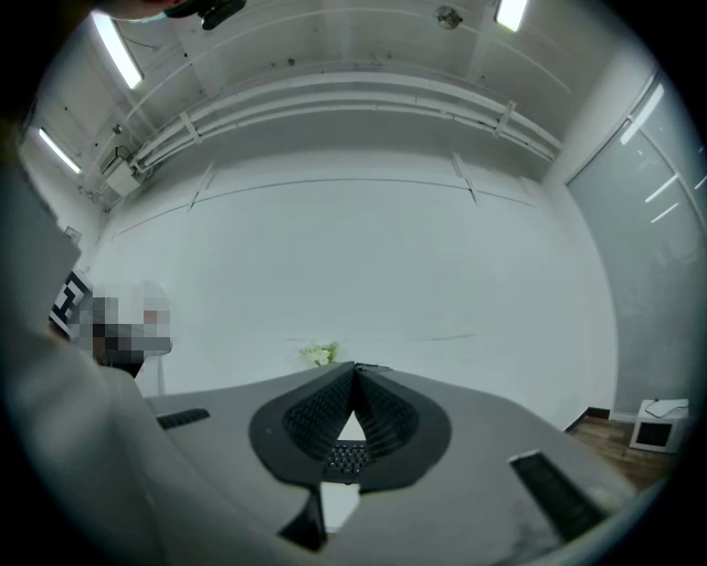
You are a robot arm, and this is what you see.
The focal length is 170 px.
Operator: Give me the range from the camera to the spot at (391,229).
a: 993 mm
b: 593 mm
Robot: a
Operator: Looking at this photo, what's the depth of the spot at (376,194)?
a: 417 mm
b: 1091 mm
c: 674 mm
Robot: b
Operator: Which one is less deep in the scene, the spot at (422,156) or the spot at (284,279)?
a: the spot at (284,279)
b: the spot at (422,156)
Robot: a
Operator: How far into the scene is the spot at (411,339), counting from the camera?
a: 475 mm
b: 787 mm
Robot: b
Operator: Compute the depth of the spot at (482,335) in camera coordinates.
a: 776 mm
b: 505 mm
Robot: a
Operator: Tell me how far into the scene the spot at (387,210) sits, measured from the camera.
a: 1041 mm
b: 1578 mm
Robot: a
